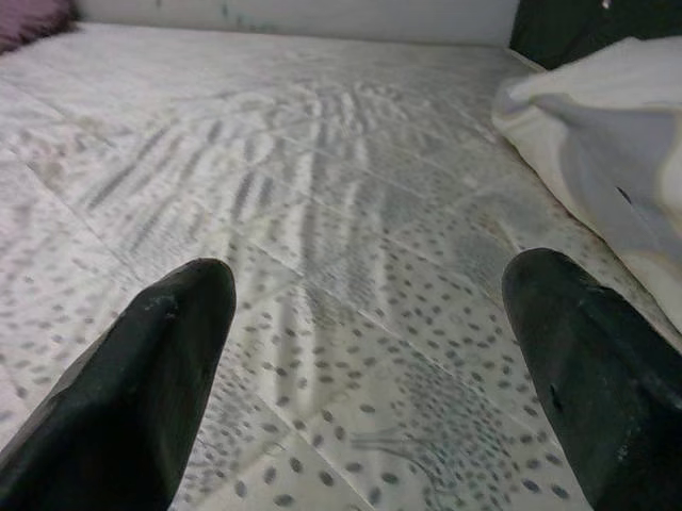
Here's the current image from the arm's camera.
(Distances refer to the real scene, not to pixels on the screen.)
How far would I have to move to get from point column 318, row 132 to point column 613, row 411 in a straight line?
about 607 millimeters
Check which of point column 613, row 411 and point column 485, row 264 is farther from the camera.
point column 485, row 264
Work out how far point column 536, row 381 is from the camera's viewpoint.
about 87 millimeters
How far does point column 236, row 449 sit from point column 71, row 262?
about 225 millimeters
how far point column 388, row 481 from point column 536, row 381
about 165 millimeters
